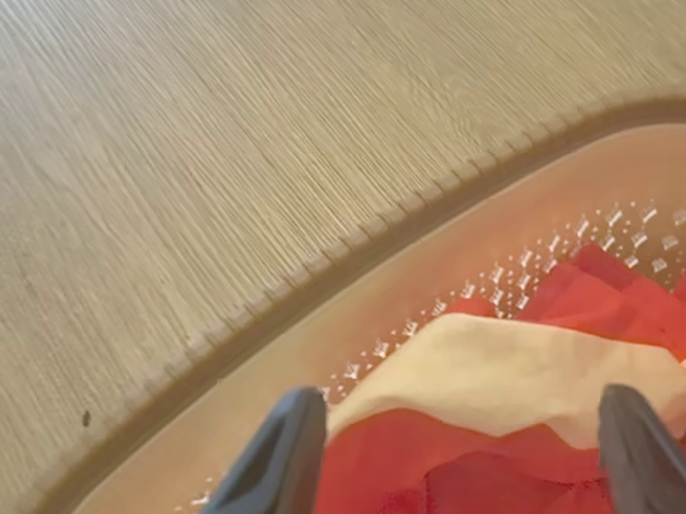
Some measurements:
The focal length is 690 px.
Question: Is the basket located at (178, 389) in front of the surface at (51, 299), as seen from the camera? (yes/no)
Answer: Yes.

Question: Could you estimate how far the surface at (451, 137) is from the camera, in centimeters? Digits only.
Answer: 40.9

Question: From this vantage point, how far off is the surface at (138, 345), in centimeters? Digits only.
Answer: 38.1

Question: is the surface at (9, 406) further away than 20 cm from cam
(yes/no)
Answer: Yes.

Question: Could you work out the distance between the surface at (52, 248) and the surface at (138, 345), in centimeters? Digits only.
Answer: 8.3

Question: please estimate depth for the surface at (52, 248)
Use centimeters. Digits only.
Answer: 41.9

